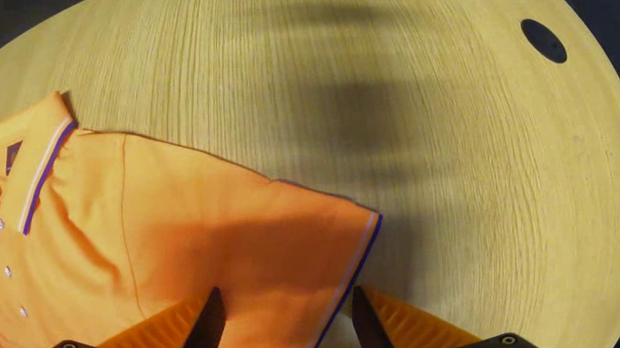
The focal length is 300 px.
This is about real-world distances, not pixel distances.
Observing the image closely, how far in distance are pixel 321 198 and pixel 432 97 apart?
3.83 inches

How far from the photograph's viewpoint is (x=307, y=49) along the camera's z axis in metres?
0.170

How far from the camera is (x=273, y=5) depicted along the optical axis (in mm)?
179

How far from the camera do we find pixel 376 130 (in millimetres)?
159

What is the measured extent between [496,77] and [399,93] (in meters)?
0.083

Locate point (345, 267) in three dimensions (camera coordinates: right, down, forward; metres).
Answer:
(0.019, 0.055, 0.143)

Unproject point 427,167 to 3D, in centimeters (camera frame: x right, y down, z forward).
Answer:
(6.5, -0.4, 15.4)

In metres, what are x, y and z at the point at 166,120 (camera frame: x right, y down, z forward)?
(-0.087, -0.038, 0.161)

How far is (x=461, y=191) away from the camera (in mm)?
150

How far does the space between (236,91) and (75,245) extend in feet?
0.497

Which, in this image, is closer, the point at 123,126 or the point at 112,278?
the point at 112,278

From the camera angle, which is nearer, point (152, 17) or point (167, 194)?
point (167, 194)

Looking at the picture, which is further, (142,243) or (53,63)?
(53,63)

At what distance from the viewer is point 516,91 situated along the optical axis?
0.164 m

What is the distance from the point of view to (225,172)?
0.506 ft

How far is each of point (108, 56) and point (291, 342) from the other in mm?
259

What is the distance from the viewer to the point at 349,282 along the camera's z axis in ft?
0.465

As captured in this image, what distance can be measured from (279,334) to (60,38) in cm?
34.4

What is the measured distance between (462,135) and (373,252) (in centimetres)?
9.3

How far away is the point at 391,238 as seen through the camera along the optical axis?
0.147m

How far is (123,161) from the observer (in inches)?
5.84
